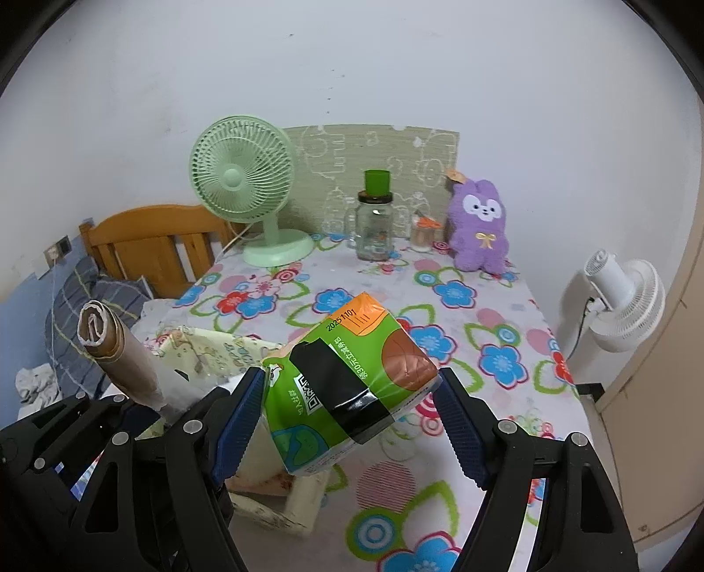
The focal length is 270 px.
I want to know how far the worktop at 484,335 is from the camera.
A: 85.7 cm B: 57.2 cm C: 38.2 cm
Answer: C
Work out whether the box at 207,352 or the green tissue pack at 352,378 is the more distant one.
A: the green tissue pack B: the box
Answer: B
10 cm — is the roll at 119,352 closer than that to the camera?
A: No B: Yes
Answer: B
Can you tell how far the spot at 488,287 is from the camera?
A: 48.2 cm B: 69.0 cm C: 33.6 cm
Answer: A
